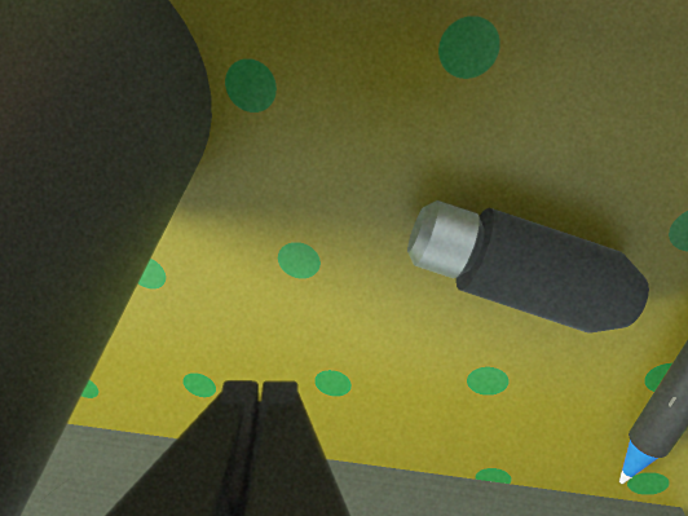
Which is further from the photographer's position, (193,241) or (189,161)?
(193,241)

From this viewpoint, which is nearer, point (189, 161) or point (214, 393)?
point (189, 161)

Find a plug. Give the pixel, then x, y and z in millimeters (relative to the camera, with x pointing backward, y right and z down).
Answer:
(529, 267), at (-117, 39, 2)

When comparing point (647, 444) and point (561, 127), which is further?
point (647, 444)

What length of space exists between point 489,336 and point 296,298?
55mm

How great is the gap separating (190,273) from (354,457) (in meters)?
0.090

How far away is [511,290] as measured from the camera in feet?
0.391

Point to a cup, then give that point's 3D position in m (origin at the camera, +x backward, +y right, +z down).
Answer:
(25, 224), at (-0.056, -0.033, -0.004)

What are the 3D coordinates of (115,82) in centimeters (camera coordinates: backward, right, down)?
(-8.2, -3.5, -2.7)

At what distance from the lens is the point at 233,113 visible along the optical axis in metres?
0.127

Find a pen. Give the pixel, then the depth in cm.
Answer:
(684, 386), 14.0 cm

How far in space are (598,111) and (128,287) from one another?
3.86 inches

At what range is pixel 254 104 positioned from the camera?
0.125 metres

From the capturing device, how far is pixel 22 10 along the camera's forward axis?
70mm

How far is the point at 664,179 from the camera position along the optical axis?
12.2 cm

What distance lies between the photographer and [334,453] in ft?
0.632

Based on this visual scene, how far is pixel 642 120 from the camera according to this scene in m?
0.116

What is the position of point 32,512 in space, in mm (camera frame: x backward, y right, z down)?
(-177, -106, 87)

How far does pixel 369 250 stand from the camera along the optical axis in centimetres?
14.3

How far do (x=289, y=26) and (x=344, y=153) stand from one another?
30 millimetres
